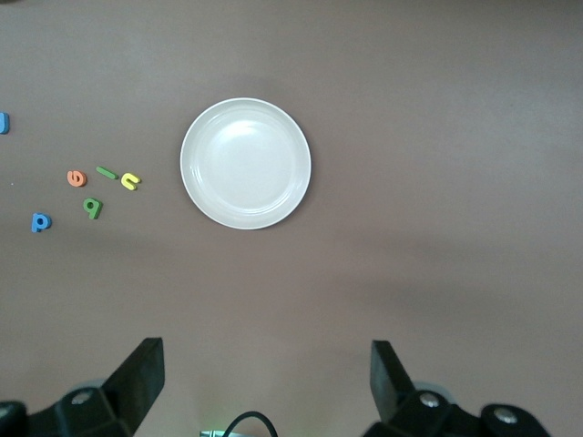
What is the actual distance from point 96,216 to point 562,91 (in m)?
0.758

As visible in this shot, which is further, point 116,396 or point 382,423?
point 116,396

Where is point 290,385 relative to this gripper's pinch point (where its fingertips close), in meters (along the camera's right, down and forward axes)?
(0.004, 0.247, 0.485)

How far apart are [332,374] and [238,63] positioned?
55.2 centimetres

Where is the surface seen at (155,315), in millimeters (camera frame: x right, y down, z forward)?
(-246, 170, 622)

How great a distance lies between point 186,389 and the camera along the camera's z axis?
65.5 cm

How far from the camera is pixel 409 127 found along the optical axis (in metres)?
0.543

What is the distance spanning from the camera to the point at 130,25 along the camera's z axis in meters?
0.516

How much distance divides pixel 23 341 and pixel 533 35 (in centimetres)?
98.6

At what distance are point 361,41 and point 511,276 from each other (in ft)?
1.498

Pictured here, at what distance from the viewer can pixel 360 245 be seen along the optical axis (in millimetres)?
587

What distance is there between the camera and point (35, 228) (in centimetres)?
58.2

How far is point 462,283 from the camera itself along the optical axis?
0.599 meters

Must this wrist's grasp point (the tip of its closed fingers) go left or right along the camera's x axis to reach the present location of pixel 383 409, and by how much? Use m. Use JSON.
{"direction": "right", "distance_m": 0.043}

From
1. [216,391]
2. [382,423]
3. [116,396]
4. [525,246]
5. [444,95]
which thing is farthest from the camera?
[216,391]

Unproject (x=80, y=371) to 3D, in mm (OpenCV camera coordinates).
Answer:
(-398, 284, 651)

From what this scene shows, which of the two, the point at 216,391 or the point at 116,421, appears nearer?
the point at 116,421

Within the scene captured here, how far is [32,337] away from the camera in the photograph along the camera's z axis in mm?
636

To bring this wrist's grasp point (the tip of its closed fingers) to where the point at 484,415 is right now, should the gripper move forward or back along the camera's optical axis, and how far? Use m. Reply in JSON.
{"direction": "back", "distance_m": 0.067}

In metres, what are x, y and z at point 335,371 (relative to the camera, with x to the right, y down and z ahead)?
(0.076, 0.278, 0.641)

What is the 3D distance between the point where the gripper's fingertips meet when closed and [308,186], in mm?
419

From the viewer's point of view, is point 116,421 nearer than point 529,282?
Yes

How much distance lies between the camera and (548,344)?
62.1cm

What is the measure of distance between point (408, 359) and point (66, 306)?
0.618 metres

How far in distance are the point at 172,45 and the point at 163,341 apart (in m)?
0.498

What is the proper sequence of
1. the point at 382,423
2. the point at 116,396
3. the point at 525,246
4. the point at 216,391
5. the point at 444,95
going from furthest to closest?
the point at 216,391
the point at 525,246
the point at 444,95
the point at 116,396
the point at 382,423

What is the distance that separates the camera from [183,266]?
1.970 feet
